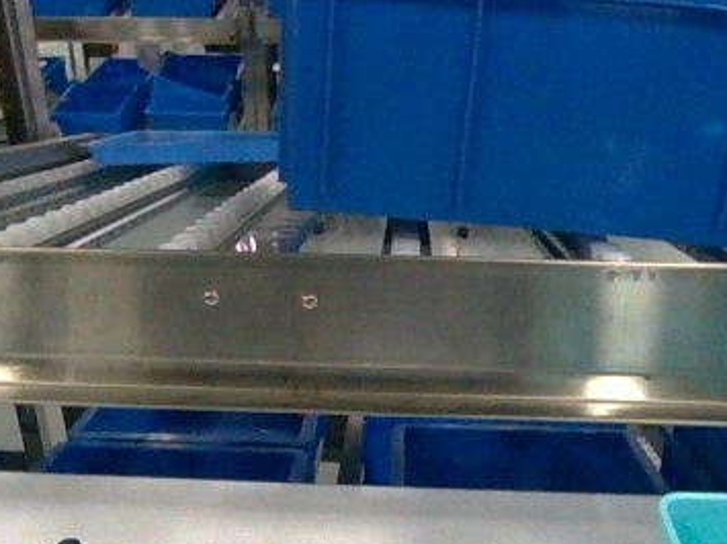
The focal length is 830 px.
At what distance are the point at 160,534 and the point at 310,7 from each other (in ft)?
1.224

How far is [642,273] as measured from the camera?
0.472m

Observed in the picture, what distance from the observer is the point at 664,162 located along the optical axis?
24.33 inches

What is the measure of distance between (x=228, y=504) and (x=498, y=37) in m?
0.374

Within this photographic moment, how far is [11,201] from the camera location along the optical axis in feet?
2.925

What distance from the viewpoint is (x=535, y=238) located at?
691 millimetres

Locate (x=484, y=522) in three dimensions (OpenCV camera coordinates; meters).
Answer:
(0.079, 0.165, 0.527)

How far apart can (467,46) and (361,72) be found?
0.077 metres

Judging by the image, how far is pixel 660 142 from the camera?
2.009 feet

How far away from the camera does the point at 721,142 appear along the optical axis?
608 millimetres

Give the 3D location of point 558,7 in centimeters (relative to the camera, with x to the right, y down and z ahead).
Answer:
(13.2, -17.9, 58.7)

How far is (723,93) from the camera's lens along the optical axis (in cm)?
59.6

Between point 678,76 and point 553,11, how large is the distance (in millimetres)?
99

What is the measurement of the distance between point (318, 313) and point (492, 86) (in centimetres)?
22.7

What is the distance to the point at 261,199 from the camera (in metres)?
0.766

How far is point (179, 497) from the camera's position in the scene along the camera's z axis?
55.6 cm

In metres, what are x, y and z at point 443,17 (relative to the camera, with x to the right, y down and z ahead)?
(0.055, -0.174, 0.596)

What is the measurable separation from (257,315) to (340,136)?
0.620 feet
